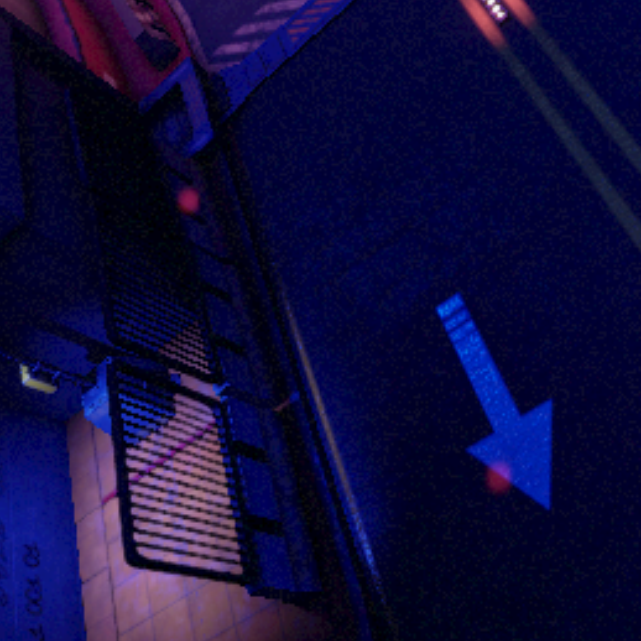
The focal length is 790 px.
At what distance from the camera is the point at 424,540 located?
9.07 meters

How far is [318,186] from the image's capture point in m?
12.3

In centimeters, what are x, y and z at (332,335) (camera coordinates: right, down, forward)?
(17, 20, 1103)

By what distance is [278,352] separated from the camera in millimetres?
11275

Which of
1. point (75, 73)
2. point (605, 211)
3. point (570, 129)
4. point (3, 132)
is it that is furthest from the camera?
point (75, 73)

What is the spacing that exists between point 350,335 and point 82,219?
4.20 meters

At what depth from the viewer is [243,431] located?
10.0m

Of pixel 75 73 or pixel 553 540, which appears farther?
pixel 75 73

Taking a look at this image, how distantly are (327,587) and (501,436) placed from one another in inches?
108

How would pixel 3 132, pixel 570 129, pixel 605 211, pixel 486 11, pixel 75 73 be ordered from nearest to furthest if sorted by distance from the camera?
pixel 605 211
pixel 570 129
pixel 3 132
pixel 486 11
pixel 75 73

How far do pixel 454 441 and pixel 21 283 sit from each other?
247 inches

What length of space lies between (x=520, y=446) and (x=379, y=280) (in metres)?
3.18

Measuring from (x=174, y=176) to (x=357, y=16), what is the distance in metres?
4.08

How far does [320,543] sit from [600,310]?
430 centimetres

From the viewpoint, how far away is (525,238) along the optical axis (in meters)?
9.69

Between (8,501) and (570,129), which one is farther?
(8,501)

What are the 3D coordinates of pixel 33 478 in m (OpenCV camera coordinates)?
(-4.53, 2.49, 12.50)

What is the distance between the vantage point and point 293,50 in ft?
45.4

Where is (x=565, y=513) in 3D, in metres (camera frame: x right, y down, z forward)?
(2.54, 2.00, 8.22)

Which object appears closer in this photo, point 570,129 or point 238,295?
point 570,129

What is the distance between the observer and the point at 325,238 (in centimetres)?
1179

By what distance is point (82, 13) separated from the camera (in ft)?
59.2

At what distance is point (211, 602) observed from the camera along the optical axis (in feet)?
34.1
